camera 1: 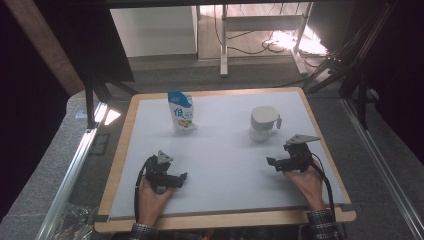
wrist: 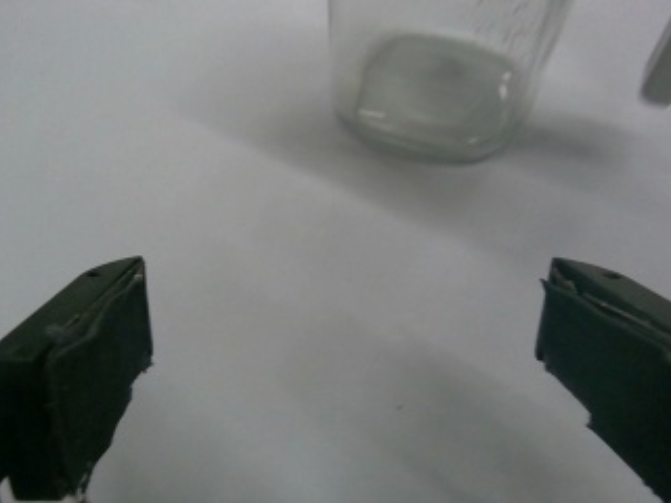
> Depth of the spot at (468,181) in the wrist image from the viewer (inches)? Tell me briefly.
Maybe 6.7 inches.
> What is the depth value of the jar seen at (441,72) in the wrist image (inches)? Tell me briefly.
I'd estimate 8.1 inches.
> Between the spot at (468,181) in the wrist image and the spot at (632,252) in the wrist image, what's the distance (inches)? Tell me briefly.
Close to 2.2 inches.
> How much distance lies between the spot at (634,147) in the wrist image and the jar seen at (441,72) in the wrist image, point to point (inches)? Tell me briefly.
Roughly 3.2 inches in a straight line.
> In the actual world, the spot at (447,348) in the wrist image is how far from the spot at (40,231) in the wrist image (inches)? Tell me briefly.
I'd say 5.9 inches.
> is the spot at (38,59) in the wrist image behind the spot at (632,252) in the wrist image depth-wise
yes
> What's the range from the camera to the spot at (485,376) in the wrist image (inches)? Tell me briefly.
It's roughly 5.2 inches from the lens.
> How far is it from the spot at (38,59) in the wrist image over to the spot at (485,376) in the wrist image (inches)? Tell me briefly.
Approximately 9.9 inches.
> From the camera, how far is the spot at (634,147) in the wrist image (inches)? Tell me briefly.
Close to 7.1 inches.
